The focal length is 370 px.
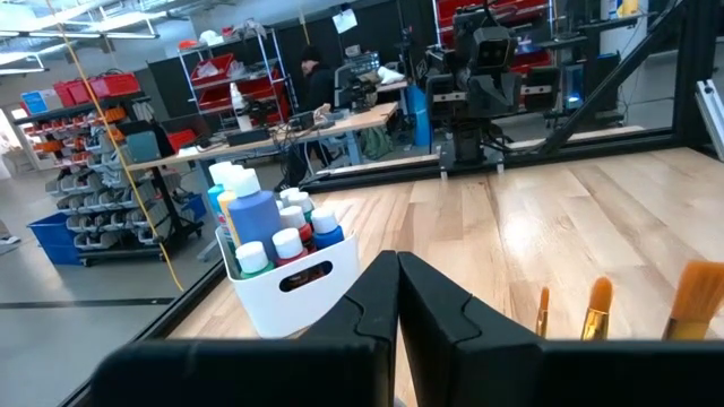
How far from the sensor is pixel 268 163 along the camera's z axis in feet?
14.980

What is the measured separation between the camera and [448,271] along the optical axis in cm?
43.0

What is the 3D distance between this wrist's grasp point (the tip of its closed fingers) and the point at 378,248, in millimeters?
413

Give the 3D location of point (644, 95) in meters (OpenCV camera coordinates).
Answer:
(2.674, -1.066, 3.471)

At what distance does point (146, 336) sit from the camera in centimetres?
41.3

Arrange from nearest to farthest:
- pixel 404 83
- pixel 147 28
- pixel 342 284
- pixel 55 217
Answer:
pixel 342 284 < pixel 55 217 < pixel 404 83 < pixel 147 28

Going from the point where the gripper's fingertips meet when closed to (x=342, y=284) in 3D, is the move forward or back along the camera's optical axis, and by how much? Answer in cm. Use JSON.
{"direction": "forward", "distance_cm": 28.3}

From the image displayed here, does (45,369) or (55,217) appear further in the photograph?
(55,217)

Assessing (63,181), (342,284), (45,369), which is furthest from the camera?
(63,181)

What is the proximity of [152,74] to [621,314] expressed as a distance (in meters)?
5.616

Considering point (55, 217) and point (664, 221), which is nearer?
point (664, 221)

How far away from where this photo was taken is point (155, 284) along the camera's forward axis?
8.261 feet

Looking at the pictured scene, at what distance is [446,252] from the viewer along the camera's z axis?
0.472m

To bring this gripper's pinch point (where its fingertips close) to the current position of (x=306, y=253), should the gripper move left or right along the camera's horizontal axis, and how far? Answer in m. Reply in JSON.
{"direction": "left", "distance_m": 0.071}

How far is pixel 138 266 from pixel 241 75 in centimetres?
277.0

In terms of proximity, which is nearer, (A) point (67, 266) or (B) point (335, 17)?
(A) point (67, 266)

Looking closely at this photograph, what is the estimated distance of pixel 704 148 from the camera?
0.599 metres

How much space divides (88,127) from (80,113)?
0.105 metres

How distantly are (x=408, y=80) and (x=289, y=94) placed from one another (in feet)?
4.884

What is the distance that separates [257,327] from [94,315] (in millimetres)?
2531

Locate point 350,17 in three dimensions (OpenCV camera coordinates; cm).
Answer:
(-17.9, -227.7, 438.4)

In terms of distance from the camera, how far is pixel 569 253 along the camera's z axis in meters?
0.411

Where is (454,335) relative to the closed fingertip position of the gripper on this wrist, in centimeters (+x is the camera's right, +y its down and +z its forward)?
(0.5, 0.2, -4.9)

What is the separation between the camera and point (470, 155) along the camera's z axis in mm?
721

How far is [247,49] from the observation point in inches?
182.79

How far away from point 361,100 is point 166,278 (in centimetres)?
188.3

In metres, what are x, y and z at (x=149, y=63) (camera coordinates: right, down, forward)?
(-2.734, -1.817, 4.613)
